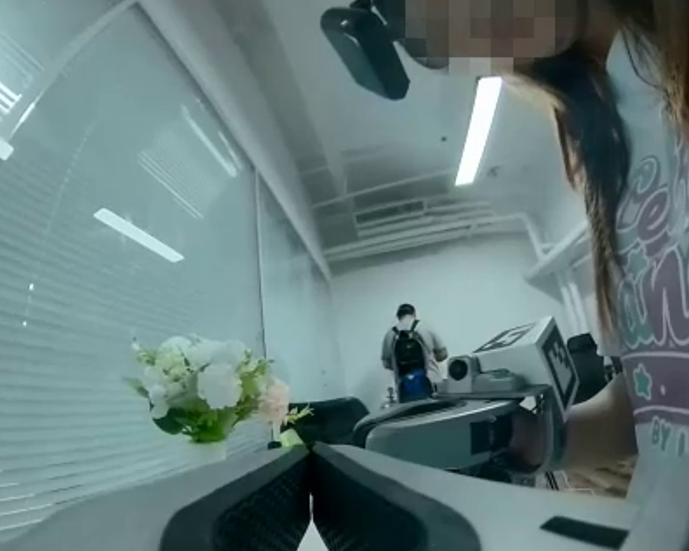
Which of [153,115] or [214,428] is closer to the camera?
[214,428]

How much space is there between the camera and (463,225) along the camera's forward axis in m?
3.156

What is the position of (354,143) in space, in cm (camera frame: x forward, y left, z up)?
(262.0, -12.1, 134.3)

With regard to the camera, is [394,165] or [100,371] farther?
[394,165]

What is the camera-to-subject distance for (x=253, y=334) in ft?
3.431

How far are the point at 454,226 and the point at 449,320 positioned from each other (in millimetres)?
1131

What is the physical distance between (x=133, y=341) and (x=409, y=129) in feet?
9.462

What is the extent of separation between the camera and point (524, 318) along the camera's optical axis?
120.38 inches

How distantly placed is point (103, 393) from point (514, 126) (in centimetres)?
357.0

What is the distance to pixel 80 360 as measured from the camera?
0.323 meters

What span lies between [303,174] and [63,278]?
2784 mm

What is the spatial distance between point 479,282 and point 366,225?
63.59 inches

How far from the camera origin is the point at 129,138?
56.7cm

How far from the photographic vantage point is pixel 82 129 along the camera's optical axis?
1.345 feet

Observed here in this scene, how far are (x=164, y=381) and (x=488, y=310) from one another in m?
3.558

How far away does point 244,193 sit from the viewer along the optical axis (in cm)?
130.4

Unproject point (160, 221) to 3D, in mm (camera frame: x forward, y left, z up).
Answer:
(649, 517, 174)

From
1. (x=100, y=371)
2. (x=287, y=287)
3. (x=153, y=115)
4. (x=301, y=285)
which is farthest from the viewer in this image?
(x=301, y=285)

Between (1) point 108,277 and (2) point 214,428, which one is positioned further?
(1) point 108,277

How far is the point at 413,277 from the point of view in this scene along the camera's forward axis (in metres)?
3.428

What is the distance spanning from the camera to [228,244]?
3.365 ft

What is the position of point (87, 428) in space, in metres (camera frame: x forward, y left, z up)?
(0.288, 0.462, -0.266)

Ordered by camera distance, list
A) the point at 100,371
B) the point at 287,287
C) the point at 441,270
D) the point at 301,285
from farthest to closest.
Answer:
the point at 441,270 → the point at 301,285 → the point at 287,287 → the point at 100,371
